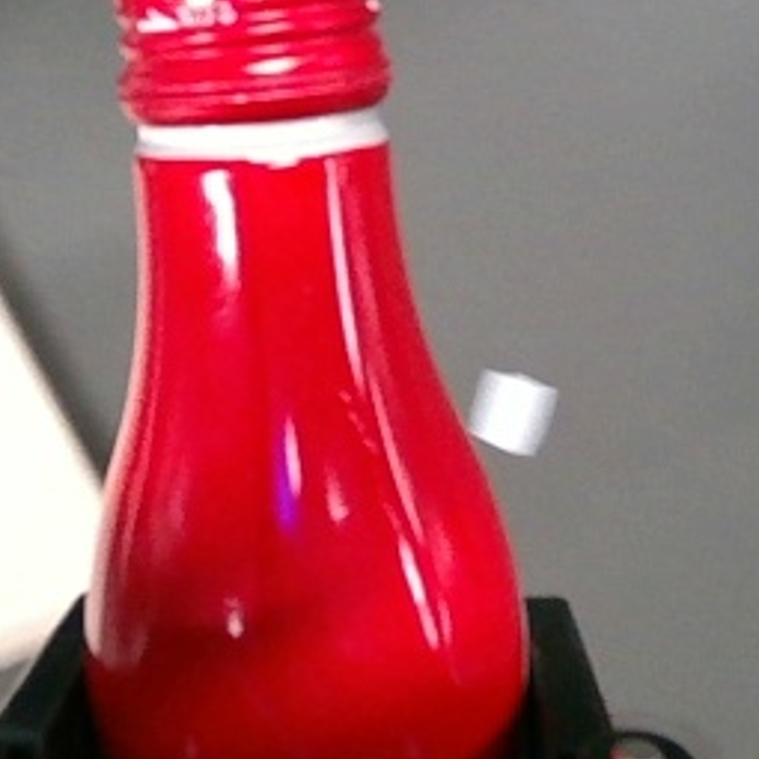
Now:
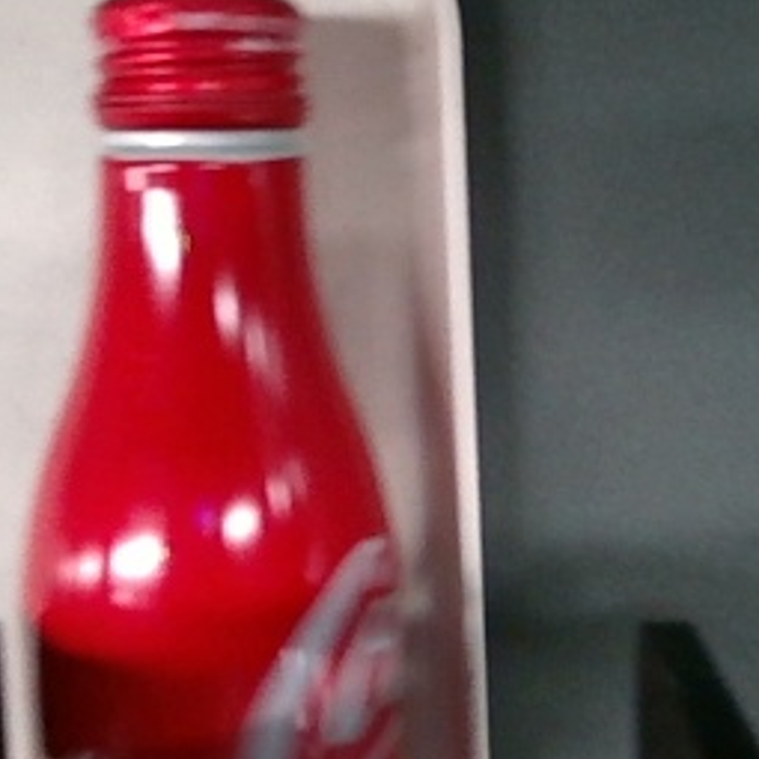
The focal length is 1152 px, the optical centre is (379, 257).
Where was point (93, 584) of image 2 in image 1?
moved
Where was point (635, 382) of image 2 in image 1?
[11, 156]
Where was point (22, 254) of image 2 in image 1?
out of view
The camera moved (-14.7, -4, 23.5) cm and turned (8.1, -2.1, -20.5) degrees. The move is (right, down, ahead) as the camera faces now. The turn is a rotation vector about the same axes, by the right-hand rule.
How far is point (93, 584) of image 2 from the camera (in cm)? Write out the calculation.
In image 1: it moved, so can't triangulate
Depth ≈ 13.8 cm
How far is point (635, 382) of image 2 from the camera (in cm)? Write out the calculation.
In image 1: (11, 156)
Lens distortion: small
Without the rotation = (11, 156) rotated by (-8.1, 2.1, 20.5) degrees = (88, 203)
Shift in x = 88 - 635 = -547 px
Pixels from centre = 88 - 379 = -291 px
Depth = (focal length * move right - pixels from centre * move ahead) / shift = (1152 * (-14.7) - (-291) * 23.5) / (-547) = (-16934.4 - (-6838.5)) / (-547) = -10095.9 / (-547) = 18.5 cm
